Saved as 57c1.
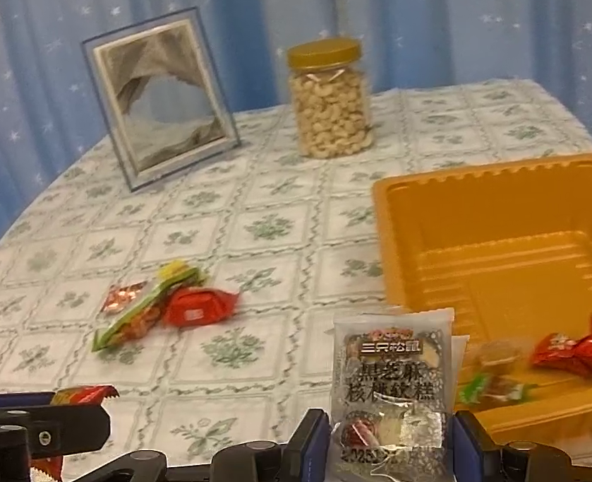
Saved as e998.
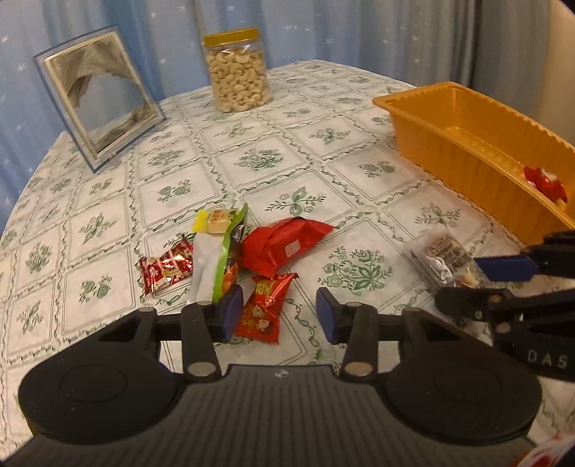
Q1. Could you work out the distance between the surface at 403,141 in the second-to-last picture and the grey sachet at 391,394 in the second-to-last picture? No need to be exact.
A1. The actual distance between the surface at 403,141 in the second-to-last picture and the grey sachet at 391,394 in the second-to-last picture is close to 55 cm.

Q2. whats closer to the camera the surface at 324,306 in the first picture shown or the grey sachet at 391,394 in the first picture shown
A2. Out of the surface at 324,306 in the first picture shown and the grey sachet at 391,394 in the first picture shown, closest to the camera is the grey sachet at 391,394 in the first picture shown.

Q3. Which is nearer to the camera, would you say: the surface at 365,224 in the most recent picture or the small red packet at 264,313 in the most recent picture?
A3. Of the small red packet at 264,313 in the most recent picture and the surface at 365,224 in the most recent picture, the one nearer the lens is the small red packet at 264,313 in the most recent picture.

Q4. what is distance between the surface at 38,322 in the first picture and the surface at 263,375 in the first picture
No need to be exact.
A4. A string stretched from the surface at 38,322 in the first picture to the surface at 263,375 in the first picture would measure 27 cm.

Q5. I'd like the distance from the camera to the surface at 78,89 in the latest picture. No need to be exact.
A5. Along the camera's viewing axis, the surface at 78,89 in the latest picture is 26 cm out.

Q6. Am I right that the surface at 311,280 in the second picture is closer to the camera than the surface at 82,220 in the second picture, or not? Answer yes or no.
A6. Yes.

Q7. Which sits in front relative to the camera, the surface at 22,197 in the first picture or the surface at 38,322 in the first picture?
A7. Between the surface at 22,197 in the first picture and the surface at 38,322 in the first picture, the one closer to the camera is the surface at 38,322 in the first picture.

